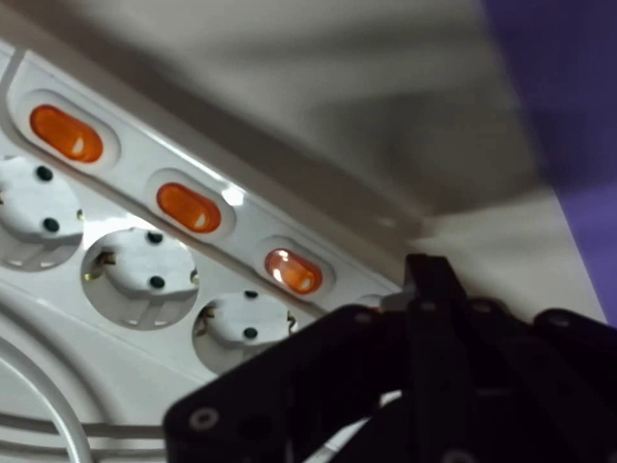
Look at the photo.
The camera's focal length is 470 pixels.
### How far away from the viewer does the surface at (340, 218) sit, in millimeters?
202 mm

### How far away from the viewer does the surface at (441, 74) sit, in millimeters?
182 mm

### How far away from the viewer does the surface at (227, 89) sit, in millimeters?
182 mm

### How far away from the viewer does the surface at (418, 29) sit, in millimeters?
175 mm

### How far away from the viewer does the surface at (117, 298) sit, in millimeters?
199 mm

